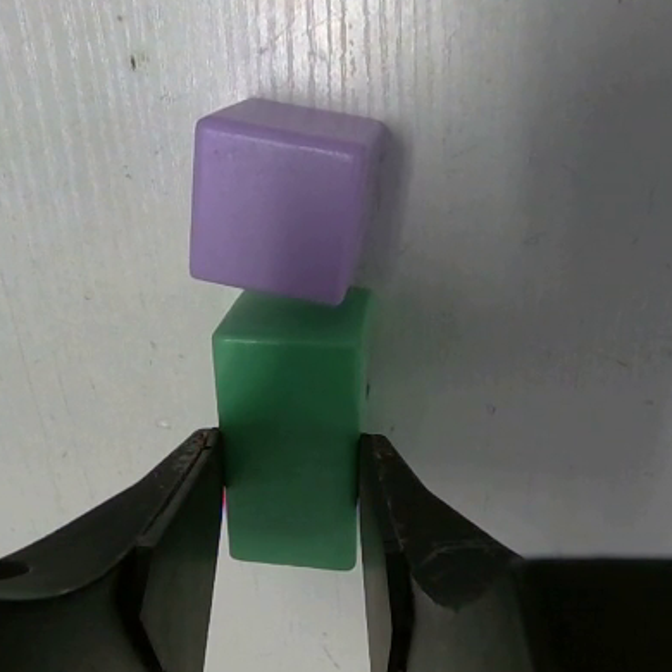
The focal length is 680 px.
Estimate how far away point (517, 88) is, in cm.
12.8
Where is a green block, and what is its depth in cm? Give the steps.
Position in the image: (288, 357)
Opposite edges: (219, 422), (358, 430)
Apparent size = sqrt((358 - 219)^2 + (430 - 422)^2) = 139 px
True size: about 2.8 cm
Depth = focal length * true size / apparent size = 680 * 2.8 / 139 = 13.7 cm
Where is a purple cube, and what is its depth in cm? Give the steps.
Position in the image: (285, 173)
Opposite edges: (193, 184), (368, 214)
Apparent size = sqrt((368 - 193)^2 + (214 - 184)^2) = 178 px
True size: about 3.1 cm
Depth = focal length * true size / apparent size = 680 * 3.1 / 178 = 11.8 cm
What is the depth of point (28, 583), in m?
0.068
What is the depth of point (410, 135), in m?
0.136
